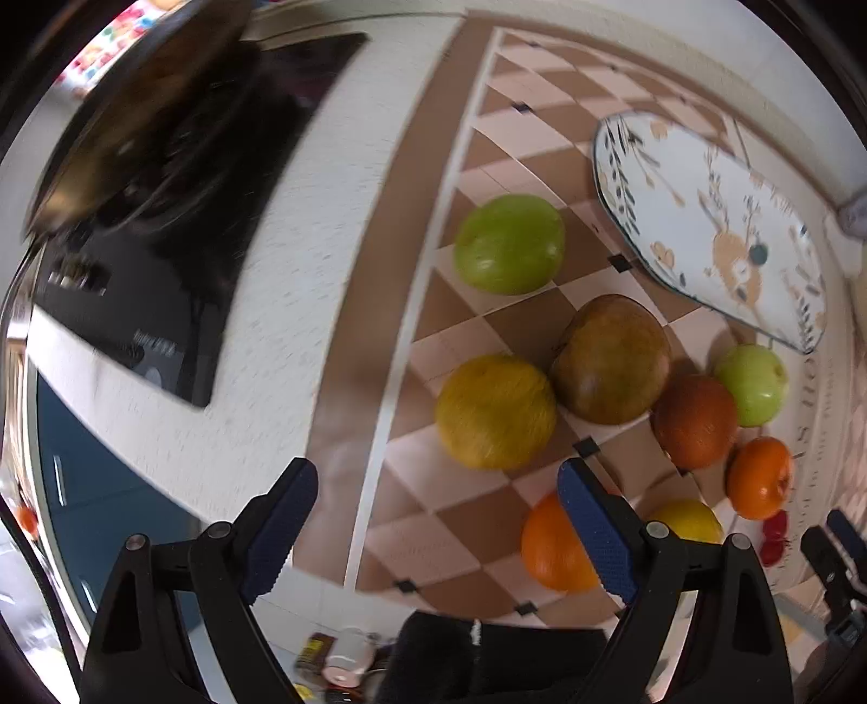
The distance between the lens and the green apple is 12.9 cm.
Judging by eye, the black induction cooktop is 19.1 cm from the camera.
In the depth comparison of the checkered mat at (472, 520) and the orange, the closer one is the orange.
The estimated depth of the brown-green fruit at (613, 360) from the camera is 11.5 cm.
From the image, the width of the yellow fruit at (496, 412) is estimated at 5.4 cm.
